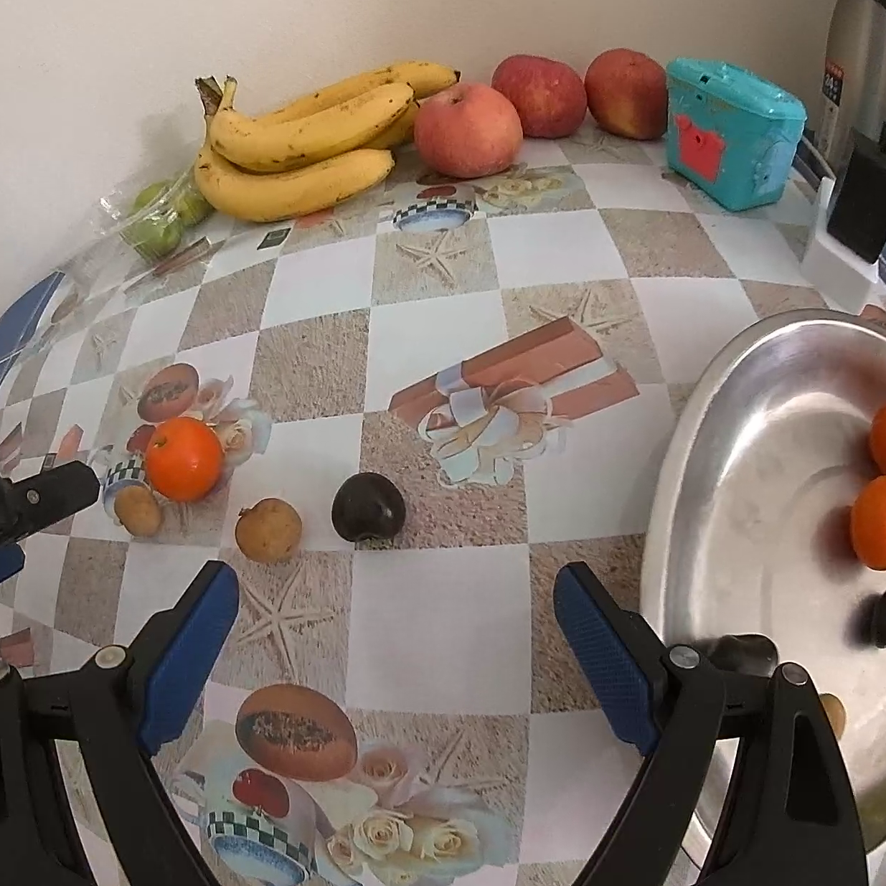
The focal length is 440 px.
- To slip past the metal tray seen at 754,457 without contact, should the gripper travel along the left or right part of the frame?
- left
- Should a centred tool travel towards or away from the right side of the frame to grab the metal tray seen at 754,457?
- towards
